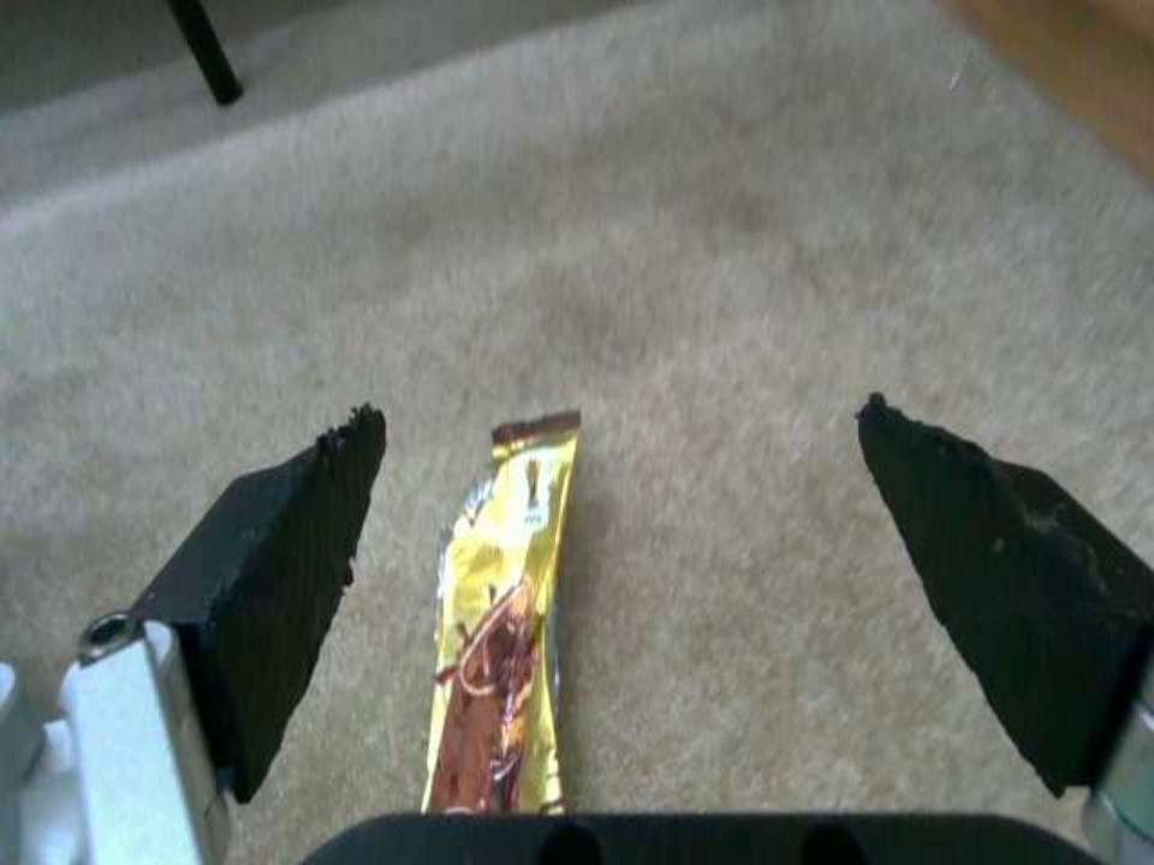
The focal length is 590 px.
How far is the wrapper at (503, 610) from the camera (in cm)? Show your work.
Physical size: about 5.3 cm
Endpoints: (437, 608), (554, 613)
Size in pixels = sqrt((554 - 437)^2 + (613 - 608)^2) = 117 px
Distance from the camera = focal length * physical size / size in pixels = 590 * 5.3 / 117 = 26.7 cm
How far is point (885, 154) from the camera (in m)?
0.387
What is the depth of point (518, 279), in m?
0.384
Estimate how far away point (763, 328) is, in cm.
33.7
